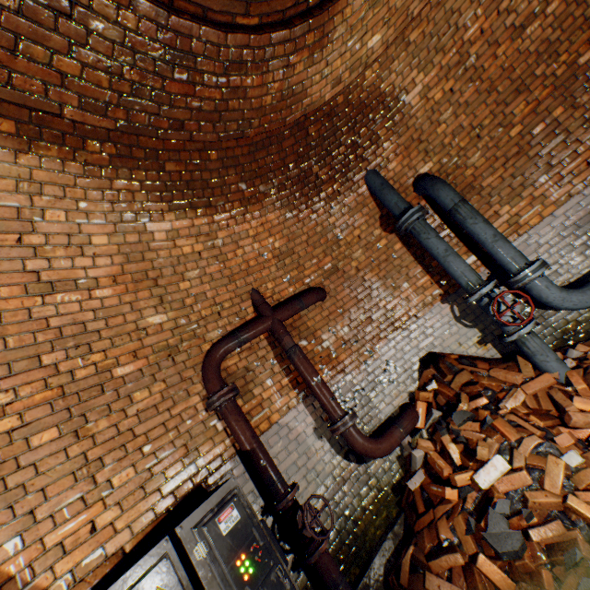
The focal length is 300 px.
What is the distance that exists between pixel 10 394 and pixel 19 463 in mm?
480

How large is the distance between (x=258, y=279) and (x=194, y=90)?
218cm

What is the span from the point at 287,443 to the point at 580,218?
4.75m

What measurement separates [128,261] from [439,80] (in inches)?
167

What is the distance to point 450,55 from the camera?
355 centimetres

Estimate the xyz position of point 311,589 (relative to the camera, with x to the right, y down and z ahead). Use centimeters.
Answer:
(15, 271, 272)

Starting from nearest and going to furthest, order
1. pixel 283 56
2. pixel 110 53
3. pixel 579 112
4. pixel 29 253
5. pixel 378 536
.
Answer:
1. pixel 110 53
2. pixel 29 253
3. pixel 283 56
4. pixel 378 536
5. pixel 579 112

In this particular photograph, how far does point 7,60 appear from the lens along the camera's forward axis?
1559 millimetres

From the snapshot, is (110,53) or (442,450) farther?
(442,450)

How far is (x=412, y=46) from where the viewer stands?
3.34 metres

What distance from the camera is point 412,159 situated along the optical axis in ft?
13.9

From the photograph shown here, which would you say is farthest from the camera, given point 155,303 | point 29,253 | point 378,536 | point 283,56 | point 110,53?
point 378,536

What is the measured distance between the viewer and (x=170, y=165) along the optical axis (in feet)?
8.93

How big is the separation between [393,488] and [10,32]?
16.4 ft

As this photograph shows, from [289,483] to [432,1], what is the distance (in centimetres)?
530

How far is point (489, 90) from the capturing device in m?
3.83

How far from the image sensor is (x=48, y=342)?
2.33 metres

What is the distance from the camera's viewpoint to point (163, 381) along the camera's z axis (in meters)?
2.97

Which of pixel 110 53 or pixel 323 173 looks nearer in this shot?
pixel 110 53

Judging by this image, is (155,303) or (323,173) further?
(323,173)

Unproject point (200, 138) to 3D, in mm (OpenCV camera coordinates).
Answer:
(-842, -1392, 2629)

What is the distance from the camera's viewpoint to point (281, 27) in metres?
2.31

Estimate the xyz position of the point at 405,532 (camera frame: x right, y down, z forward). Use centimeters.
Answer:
(121, 261, 324)
